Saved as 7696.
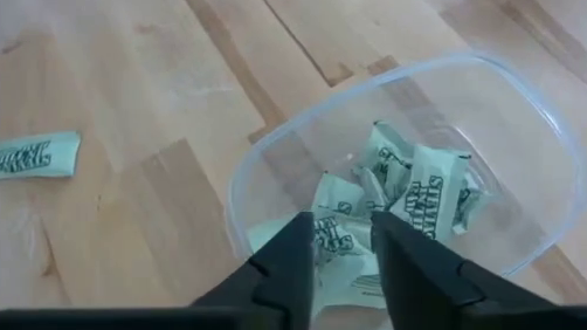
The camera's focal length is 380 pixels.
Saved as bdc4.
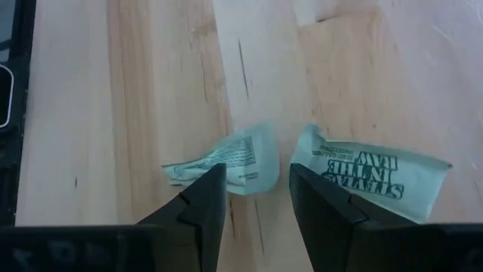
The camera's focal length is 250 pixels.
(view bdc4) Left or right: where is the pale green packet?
right
